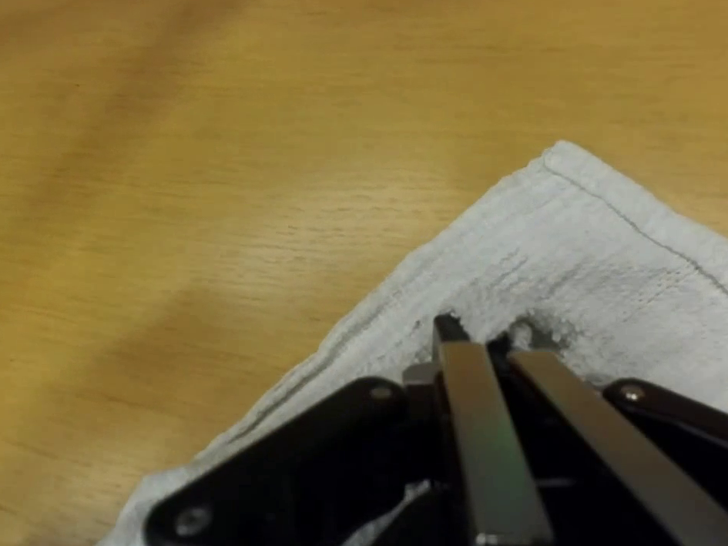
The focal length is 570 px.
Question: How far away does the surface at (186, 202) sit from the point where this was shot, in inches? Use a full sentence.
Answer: Relative to the camera, the surface at (186, 202) sits at a depth of 9.9 inches.

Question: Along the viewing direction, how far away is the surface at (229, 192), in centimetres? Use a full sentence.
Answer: From the lens, the surface at (229, 192) is about 24.6 centimetres away.

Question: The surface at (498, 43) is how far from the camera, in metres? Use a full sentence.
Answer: The depth of the surface at (498, 43) is 0.232 metres.

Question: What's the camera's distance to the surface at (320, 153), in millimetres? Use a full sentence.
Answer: The camera is separated from the surface at (320, 153) by 239 millimetres.

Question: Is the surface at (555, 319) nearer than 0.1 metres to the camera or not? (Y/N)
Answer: N

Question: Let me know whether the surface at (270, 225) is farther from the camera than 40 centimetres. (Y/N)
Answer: N

